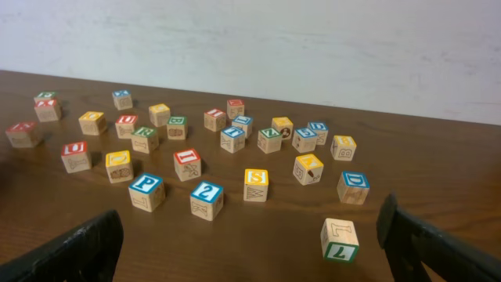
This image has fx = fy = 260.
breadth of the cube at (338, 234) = 37 millimetres
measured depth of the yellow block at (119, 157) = 340 millimetres
